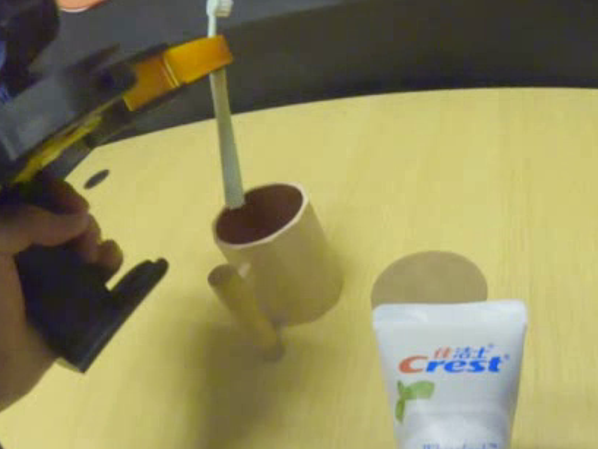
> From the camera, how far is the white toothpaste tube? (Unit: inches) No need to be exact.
4
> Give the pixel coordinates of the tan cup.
(281, 255)
